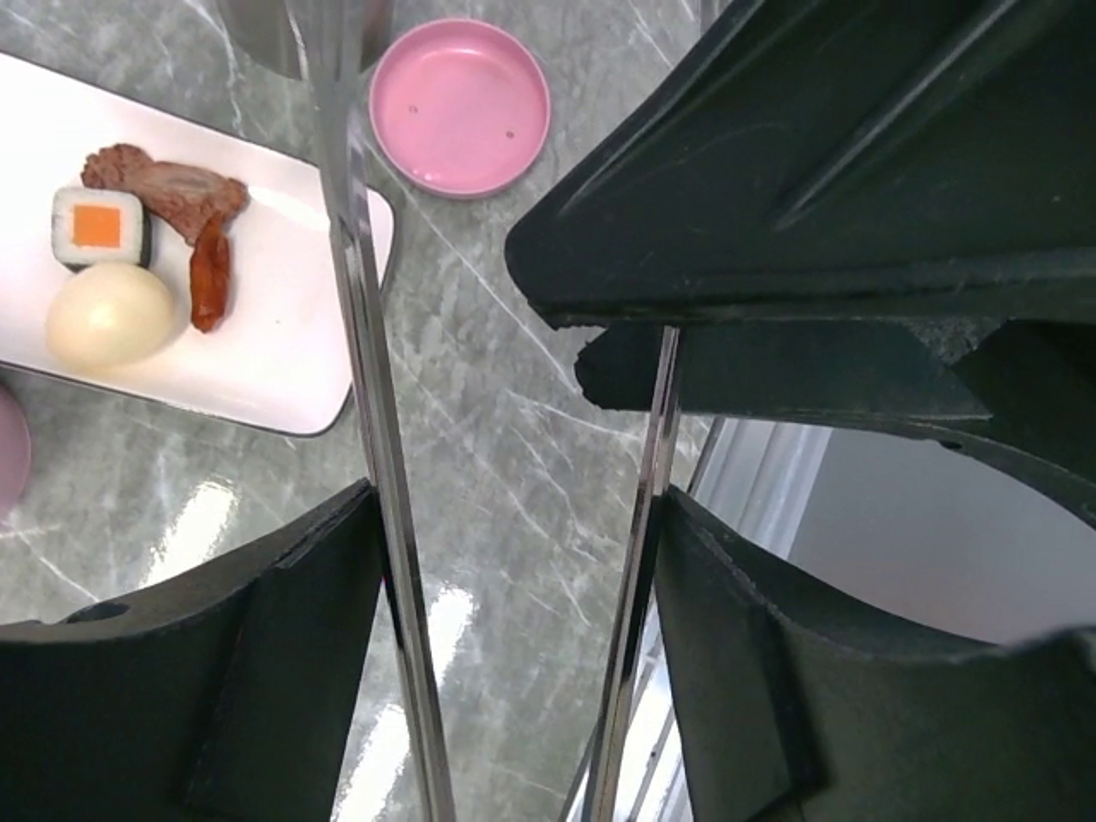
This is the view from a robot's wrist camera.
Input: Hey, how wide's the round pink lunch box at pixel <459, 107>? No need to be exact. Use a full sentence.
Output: To grasp the round pink lunch box at pixel <459, 107>, the gripper must open about 11 centimetres.
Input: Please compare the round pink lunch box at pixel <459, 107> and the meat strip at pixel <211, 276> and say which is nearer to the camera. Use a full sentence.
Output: Of the round pink lunch box at pixel <459, 107> and the meat strip at pixel <211, 276>, the one in front from the camera's view is the meat strip.
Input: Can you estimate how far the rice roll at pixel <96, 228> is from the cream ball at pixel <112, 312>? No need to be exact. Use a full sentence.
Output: Taking depth into account, the cream ball at pixel <112, 312> and the rice roll at pixel <96, 228> are 5 centimetres apart.
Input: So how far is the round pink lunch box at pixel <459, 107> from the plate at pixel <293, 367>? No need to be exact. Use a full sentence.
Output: The real-world distance between the round pink lunch box at pixel <459, 107> and the plate at pixel <293, 367> is approximately 20 centimetres.
